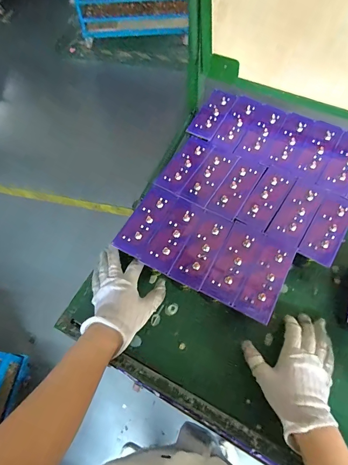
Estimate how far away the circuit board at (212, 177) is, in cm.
57.1
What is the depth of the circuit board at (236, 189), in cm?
55.6
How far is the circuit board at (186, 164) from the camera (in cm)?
58.4
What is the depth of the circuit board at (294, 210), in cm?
53.1
